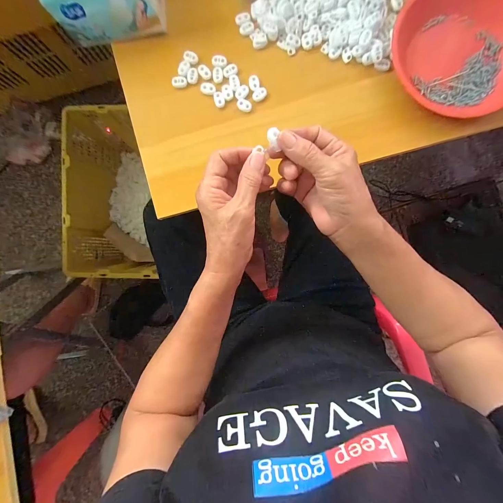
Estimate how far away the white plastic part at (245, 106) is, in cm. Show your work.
Opposite edges: (236, 105), (252, 105)
Physical span ≈ 2.3 cm
Apparent span = 252 − 236 = 16 px
Focal length ≈ 230 px
Depth = focal length × physical span / apparent span = 230 × 2.3 / 16 = 33.1 cm
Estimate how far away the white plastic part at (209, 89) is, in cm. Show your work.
Opposite edges: (200, 89), (216, 89)
Physical span ≈ 2.5 cm
Apparent span = 216 − 200 = 16 px
Depth = focal length × physical span / apparent span = 230 × 2.5 / 16 = 35.9 cm
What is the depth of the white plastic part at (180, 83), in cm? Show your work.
Opposite edges: (171, 82), (187, 82)
Physical span ≈ 2.4 cm
Apparent span = 187 − 171 = 16 px
Depth = focal length × physical span / apparent span = 230 × 2.4 / 16 = 34.5 cm
